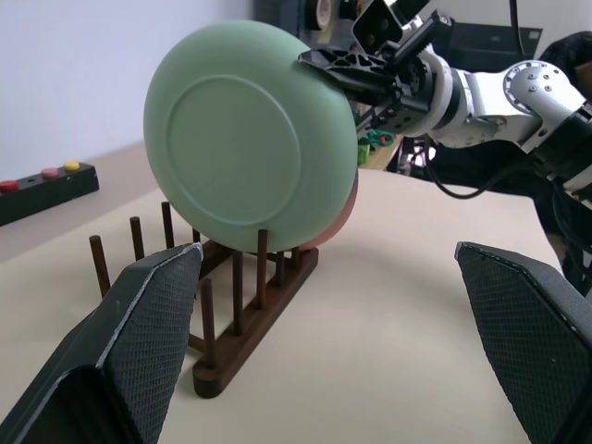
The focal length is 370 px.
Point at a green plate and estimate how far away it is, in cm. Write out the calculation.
Location: (252, 142)
Edges: (178, 44), (319, 232)
Span in the image = sqrt((319 - 178)^2 + (232 - 44)^2) = 235 px
Physical span: about 17.1 cm
Distance = focal length * physical span / span in the image = 370 * 17.1 / 235 = 26.9 cm
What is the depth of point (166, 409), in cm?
7.7
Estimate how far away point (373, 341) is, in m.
0.294
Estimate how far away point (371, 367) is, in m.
0.271
